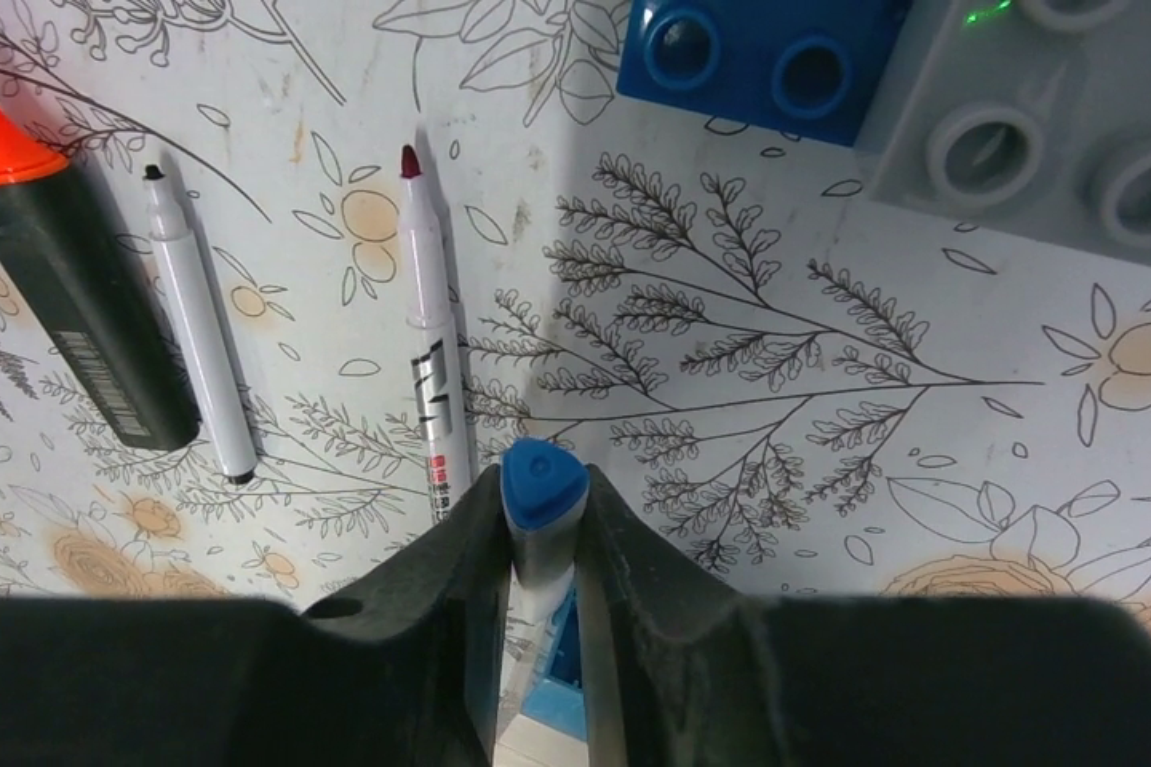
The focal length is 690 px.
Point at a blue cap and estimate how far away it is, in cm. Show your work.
Location: (545, 478)
Endpoints: (507, 511), (566, 451)
Span in pixels = sqrt((566 - 507)**2 + (511 - 451)**2) = 84 px
Real span ~ 1.5 cm
Distance from the camera = focal length * real span / span in pixels = 690 * 1.5 / 84 = 12.3 cm
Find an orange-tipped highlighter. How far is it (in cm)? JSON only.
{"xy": [18, 184], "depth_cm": 13.7}
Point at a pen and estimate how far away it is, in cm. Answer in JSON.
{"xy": [173, 238], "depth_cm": 14.6}
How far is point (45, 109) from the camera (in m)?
0.143
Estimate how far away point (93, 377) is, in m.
0.168
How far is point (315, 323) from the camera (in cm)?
15.7
